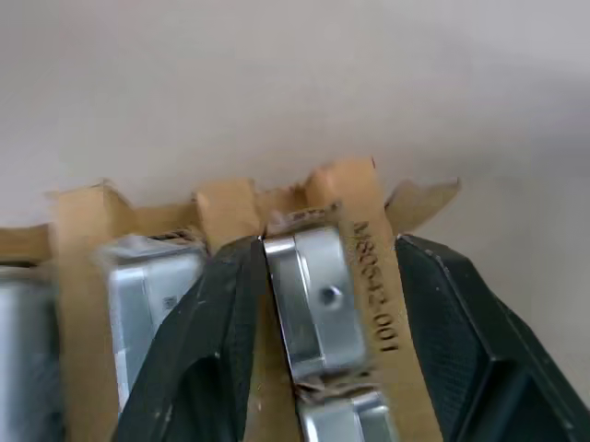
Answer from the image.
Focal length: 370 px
Query: Order point x=325, y=198 and point x=492, y=392 by distance to the camera: which is closest?
Result: point x=492, y=392
Query: Point x=492, y=392 from point x=443, y=250, distance in millimeters? Roughly is fine. Digits only.
Result: 32
Query: Estimate the camera's range to point x=443, y=250. I need it in millimeters. Roughly is fine. Digits only.
Result: 83
Query: What's the depth to point x=38, y=343 in millimeters? Roughly is fine. Digits only.
Result: 93
Query: Would point x=248, y=276 be more than 50 millimeters from the camera in this shot?
Result: Yes
Query: How far away does point x=117, y=321 sit from the point where this was shot in millimeters? Roughly is fine. Digits only.
Result: 91
